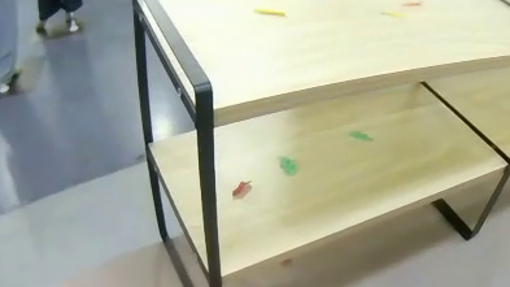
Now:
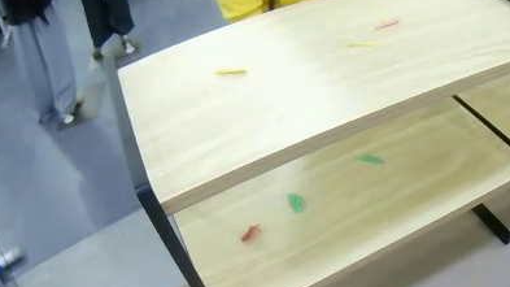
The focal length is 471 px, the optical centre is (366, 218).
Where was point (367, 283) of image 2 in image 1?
[335, 263]
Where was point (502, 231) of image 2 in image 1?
[464, 229]
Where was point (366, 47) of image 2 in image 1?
[397, 17]
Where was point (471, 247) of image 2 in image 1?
[434, 240]
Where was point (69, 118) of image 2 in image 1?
[4, 88]
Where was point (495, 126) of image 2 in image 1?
[473, 124]
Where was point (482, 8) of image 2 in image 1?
[491, 8]
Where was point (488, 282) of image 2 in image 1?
[451, 273]
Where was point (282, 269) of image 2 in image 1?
[275, 226]
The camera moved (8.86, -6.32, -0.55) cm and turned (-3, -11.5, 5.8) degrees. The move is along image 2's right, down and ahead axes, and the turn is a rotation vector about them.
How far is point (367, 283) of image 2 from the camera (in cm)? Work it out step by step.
Same point in image 1: (335, 263)
Lens distortion: small
With the camera's turn undone = (335, 263) rotated by (3, 11.5, -5.8) degrees = (433, 237)
Shift in x = 433 - 367 = 66 px
Pixels from centre = 433 - 366 = 67 px
Depth = (focal length * move right - pixels from centre * move ahead) / shift = (471 * 8.86 - 67 * (-0.55)) / 66 = (4173.06 - (-36.85)) / 66 = 4209.91 / 66 = 63.8 cm
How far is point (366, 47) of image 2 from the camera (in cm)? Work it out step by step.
Same point in image 1: (397, 17)
Lens distortion: too large to triangulate
Depth by eye ≈ 39.3 cm
